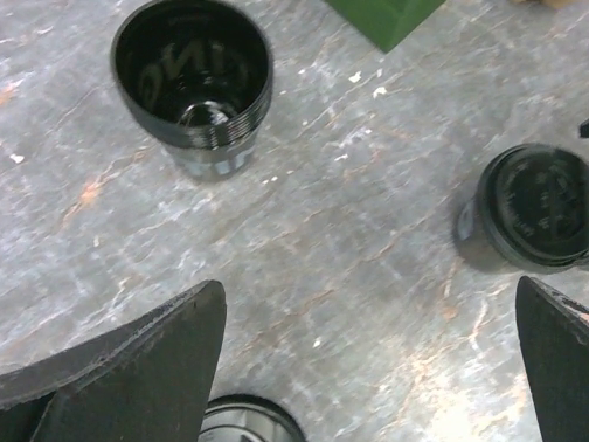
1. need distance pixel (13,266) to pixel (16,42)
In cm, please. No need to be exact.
18 cm
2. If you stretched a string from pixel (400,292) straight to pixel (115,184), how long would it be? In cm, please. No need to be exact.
23 cm
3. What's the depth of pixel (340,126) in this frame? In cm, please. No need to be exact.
43 cm
